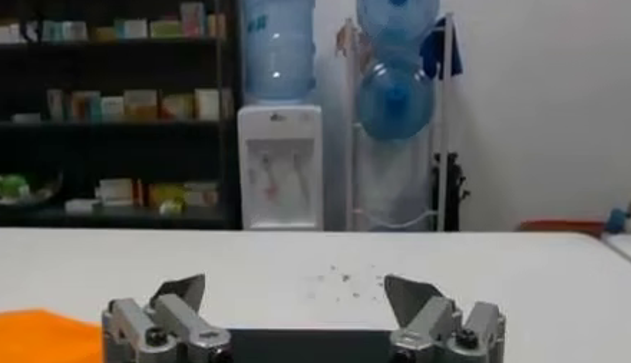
Is the distance from the camera to point x=588, y=350 smaller than the distance from the camera to point x=13, y=200? Answer yes or no. yes
Point x=126, y=279 and point x=363, y=92: which is further from the camera? point x=363, y=92
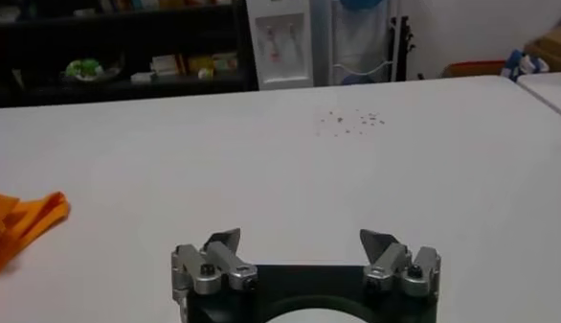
Is the distance from the camera to point x=339, y=60 smaller than the distance from the camera to point x=334, y=156? Answer yes or no. no
Point x=422, y=62 and point x=340, y=150: which is further from the camera? point x=422, y=62
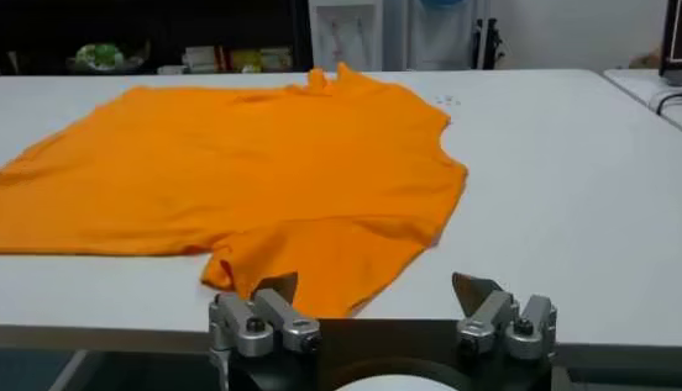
Is the distance from the camera to point x=551, y=63 smaller than the distance from the camera to point x=8, y=339? Answer yes or no. no
Point x=33, y=61 and point x=326, y=165: which is further from the camera? point x=33, y=61
